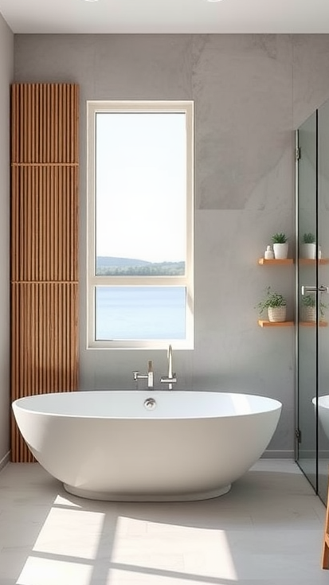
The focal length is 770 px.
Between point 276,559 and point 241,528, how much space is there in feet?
1.38

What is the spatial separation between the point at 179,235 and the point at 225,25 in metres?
1.44

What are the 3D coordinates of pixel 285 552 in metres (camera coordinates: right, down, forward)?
(0.56, 1.20, 3.56)

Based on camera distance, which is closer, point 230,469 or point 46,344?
point 230,469

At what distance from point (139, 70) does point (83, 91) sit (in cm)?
41

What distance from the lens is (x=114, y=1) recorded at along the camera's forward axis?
4.67 m

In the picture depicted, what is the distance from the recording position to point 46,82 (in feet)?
17.4

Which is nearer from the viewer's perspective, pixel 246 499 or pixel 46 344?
pixel 246 499

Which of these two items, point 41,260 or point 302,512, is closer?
point 302,512

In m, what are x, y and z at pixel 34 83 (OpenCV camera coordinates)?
(-0.88, -1.42, 5.23)

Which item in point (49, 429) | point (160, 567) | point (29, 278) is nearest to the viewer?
point (160, 567)

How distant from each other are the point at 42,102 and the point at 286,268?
6.63 feet

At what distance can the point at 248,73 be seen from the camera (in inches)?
208

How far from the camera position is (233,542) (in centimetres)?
368

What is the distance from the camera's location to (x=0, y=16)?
16.0ft

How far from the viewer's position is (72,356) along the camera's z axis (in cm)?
527

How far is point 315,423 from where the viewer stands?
4536 mm

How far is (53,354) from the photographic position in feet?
17.3

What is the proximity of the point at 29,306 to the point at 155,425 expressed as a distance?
1632 mm

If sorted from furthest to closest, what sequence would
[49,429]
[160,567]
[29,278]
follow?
[29,278] → [49,429] → [160,567]

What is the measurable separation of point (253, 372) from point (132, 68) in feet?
7.41

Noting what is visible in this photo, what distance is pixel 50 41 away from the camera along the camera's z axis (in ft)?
17.4

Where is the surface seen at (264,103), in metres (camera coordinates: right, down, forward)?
(0.68, -1.30, 5.31)
